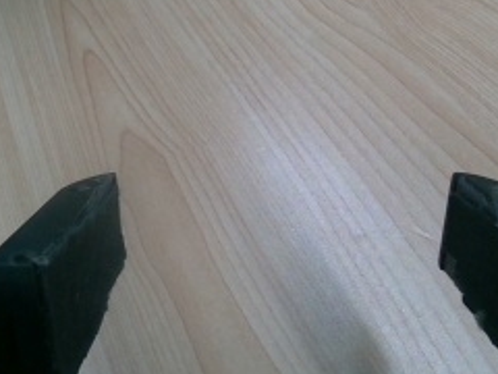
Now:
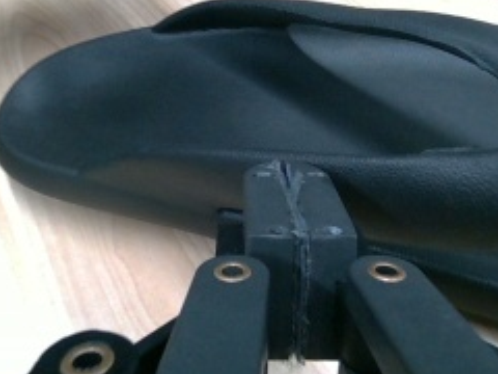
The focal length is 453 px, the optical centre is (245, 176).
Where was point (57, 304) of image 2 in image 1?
hidden
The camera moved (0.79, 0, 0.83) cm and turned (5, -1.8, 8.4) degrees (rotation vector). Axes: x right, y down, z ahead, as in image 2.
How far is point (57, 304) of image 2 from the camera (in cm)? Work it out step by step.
Match in image 1: hidden, so can't triangulate
Depth: about 17.0 cm
